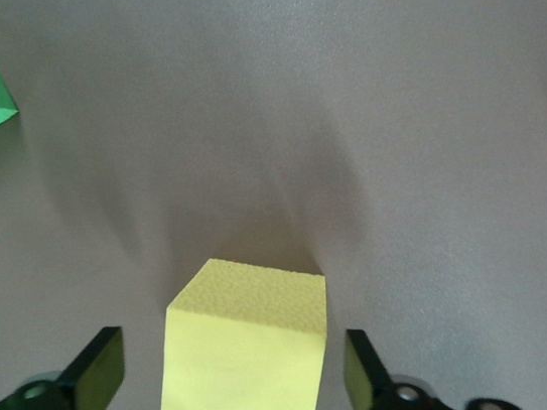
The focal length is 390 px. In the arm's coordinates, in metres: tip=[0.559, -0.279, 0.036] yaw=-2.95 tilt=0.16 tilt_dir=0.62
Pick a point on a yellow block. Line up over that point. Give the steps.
Yellow block: at (247, 325)
Going straight down, the gripper lands at: (233, 352)
Gap right in the image ≈ 0.009 m
Gap up in the image ≈ 0.023 m
Image right, in the arm's axes = (cos(yaw), sin(yaw)) = (cos(-2.95), sin(-2.95)) = (-0.982, -0.190)
Image up, in the arm's axes = (-sin(yaw), cos(yaw)) = (0.190, -0.982)
Move = gap right · image right + gap up · image up = 0.009 · (-0.982, -0.190) + 0.023 · (0.190, -0.982) = (-0.004, -0.024) m
Goal = tip + move = (0.559, -0.279) + (-0.004, -0.024) = (0.555, -0.303) m
Distance to move = √((-0.004)² + (-0.024)²) = 0.024 m
Lined up before moving (within 0.02 m)? 0.024 ≥ 0.02, so no
